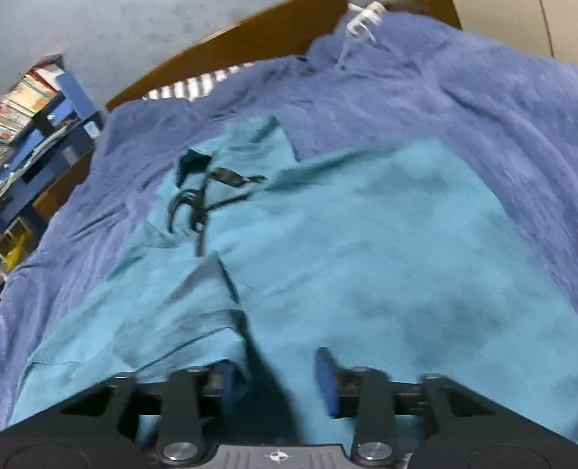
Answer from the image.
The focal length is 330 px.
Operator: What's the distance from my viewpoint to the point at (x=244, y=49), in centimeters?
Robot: Maybe 159.2 cm.
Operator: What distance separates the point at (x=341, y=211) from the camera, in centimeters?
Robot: It's about 32.1 cm away.
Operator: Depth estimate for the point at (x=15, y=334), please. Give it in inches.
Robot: Somewhere near 20.4 in.
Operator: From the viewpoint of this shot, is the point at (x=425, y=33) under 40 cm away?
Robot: no
